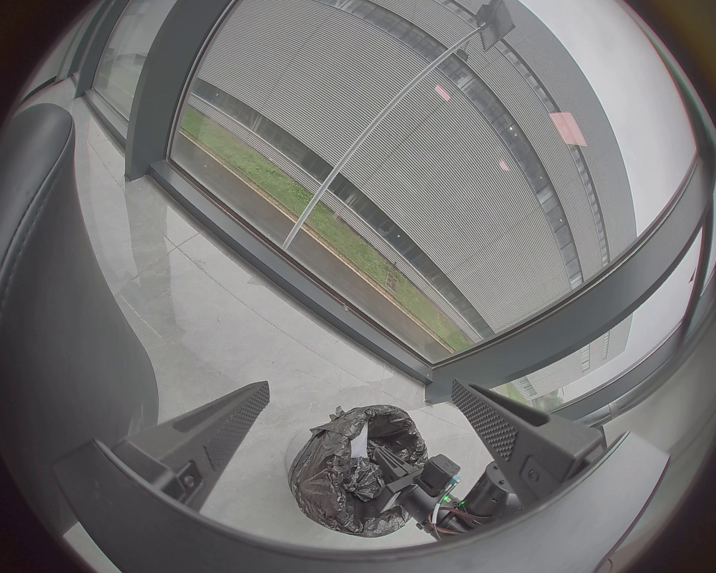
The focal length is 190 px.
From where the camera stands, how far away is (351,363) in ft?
2.03

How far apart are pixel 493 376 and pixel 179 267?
3.387 feet

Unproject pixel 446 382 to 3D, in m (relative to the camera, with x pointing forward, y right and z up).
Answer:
(0.700, 0.360, -0.386)

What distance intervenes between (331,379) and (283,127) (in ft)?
2.24

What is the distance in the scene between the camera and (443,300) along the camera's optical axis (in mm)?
587

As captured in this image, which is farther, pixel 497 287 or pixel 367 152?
pixel 497 287

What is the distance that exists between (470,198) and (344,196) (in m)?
0.30

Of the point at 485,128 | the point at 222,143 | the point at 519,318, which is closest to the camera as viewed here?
the point at 485,128

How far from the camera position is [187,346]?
0.34m

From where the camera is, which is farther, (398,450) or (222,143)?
(222,143)

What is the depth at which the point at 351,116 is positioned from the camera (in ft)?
1.09

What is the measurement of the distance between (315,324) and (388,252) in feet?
1.03

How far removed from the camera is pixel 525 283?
19.05 inches

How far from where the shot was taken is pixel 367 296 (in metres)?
0.64

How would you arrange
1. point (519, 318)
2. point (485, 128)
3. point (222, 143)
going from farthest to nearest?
point (519, 318) → point (222, 143) → point (485, 128)

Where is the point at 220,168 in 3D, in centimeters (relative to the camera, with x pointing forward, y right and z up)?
(44.4, -40.9, 35.2)

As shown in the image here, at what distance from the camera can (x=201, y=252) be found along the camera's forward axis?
46.1 centimetres

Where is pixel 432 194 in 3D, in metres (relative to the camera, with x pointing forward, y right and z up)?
(0.406, 0.170, 0.215)

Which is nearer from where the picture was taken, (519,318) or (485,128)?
(485,128)

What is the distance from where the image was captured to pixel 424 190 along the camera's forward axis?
15.97 inches

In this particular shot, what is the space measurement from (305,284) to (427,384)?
2.153ft

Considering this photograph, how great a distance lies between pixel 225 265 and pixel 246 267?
65 mm

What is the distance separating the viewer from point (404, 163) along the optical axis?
37.7cm
